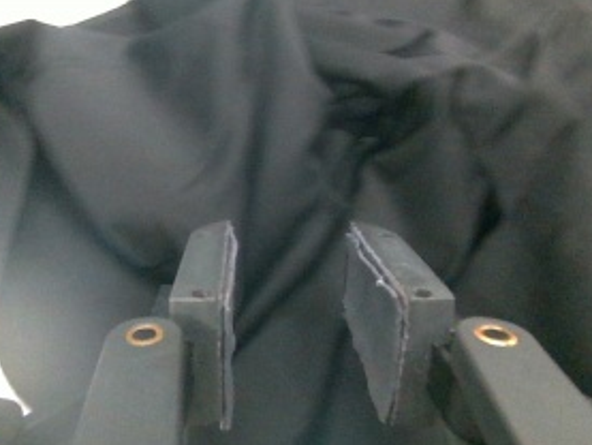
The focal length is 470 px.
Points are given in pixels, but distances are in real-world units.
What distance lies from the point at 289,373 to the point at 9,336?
0.246 ft

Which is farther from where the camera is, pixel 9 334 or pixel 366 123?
pixel 366 123

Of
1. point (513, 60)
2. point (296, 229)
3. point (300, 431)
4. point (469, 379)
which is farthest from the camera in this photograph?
point (513, 60)

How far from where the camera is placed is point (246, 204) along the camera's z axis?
13.1cm

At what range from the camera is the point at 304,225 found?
0.129m

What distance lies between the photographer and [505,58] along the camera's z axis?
170mm

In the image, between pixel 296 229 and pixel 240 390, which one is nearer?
pixel 240 390

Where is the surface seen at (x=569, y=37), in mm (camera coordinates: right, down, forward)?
(106, -72, 192)

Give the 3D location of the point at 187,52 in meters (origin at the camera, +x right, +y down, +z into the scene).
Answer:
(-0.039, -0.060, 0.162)

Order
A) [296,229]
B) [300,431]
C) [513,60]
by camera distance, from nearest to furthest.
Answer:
[300,431] → [296,229] → [513,60]

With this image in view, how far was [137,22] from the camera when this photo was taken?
0.661 feet

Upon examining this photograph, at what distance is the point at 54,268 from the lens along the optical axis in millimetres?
124

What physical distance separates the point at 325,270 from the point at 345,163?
0.152 feet

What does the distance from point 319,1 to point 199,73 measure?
8.8cm

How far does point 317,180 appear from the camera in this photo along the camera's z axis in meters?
0.137

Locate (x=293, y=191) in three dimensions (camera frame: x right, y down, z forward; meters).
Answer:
(-0.001, -0.009, 0.133)

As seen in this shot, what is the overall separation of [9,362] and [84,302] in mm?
23

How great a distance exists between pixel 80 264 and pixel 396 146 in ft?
0.330

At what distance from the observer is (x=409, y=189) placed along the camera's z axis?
14.1 centimetres

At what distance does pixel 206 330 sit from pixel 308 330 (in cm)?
4.6

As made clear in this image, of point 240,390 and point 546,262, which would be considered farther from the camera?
point 546,262

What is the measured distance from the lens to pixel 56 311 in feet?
0.386

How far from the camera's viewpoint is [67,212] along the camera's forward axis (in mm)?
136
